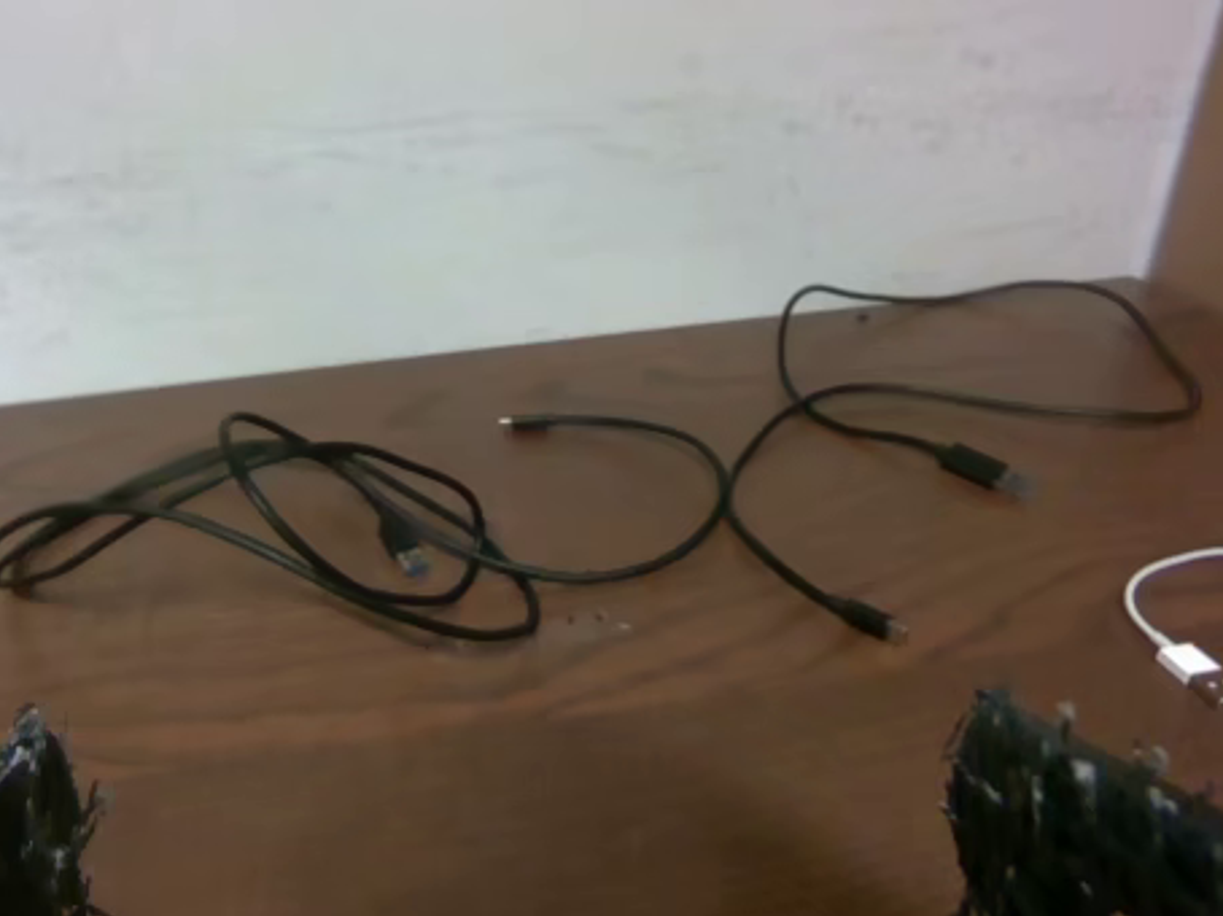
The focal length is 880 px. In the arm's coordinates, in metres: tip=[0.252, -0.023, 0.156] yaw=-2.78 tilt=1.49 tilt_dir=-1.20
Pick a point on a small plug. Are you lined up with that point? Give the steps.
Small plug: pixel (968, 462)
Going straight down, the gripper lands: below the image
Gap right in the image ≈ 0.222 m
Gap up in the image ≈ 0.319 m
Image right, in the arm's axes = (cos(yaw), sin(yaw)) = (cos(-2.78), sin(-2.78)) = (-0.935, -0.354)
Image up, in the arm's axes = (-sin(yaw), cos(yaw)) = (0.354, -0.935)
Move = gap right × image right + gap up × image up = 0.222 × (-0.935, -0.354) + 0.319 × (0.354, -0.935) = (-0.095, -0.377) m
New position = tip + move = (0.252, -0.023) + (-0.095, -0.377) = (0.157, -0.400) m
Length of the move = √((-0.095)² + (-0.377)²) = 0.389 m
Lined up (within 0.02 m)? 0.389 ≥ 0.02, so no
